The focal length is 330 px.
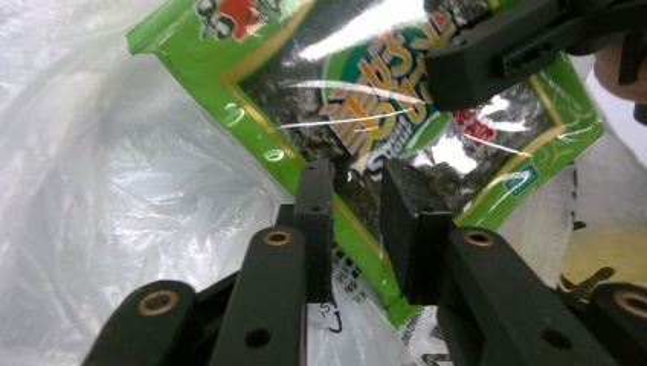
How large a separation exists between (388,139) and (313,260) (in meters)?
0.075

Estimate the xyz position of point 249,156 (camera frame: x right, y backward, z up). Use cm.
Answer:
(-3.4, -15.2, 1.2)

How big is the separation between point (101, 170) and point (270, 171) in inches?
2.59

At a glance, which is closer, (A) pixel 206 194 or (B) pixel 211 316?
(B) pixel 211 316

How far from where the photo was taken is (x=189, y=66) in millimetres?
120

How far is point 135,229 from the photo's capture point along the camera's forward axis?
0.121 metres

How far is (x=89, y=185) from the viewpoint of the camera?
0.397ft

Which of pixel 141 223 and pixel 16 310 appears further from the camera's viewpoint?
pixel 141 223

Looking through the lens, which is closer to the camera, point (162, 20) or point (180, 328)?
point (180, 328)

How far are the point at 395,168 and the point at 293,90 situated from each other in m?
0.054

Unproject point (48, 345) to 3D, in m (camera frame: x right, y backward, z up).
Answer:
(-0.081, -0.097, -0.048)

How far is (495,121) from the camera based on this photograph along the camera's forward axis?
147 mm

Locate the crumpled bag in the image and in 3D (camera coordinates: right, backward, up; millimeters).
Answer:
(115, 189), at (-79, -124, -2)

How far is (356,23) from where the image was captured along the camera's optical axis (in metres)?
0.128

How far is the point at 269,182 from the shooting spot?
0.492 ft

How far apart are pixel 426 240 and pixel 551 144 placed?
0.115m

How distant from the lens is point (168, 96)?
0.490 feet

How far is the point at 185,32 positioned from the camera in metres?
0.117
